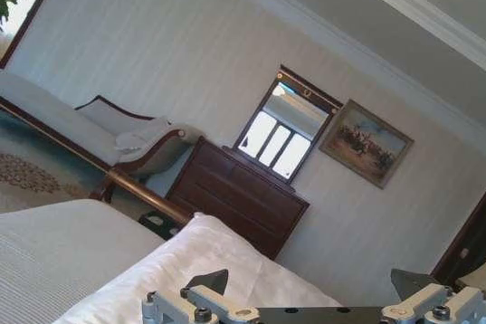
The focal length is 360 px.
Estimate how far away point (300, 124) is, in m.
3.587
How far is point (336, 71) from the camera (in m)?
3.575
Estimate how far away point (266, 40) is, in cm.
352.5
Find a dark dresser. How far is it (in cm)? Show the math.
Pixel: (215, 185)
Edge pixels: (184, 166), (293, 229)
Apparent size = sqrt((293 - 184)**2 + (229 - 166)**2) = 126 px
Real size ~ 112.0 cm
Depth = focal length * real size / apparent size = 360 * 112.0 / 126 = 320.0 cm
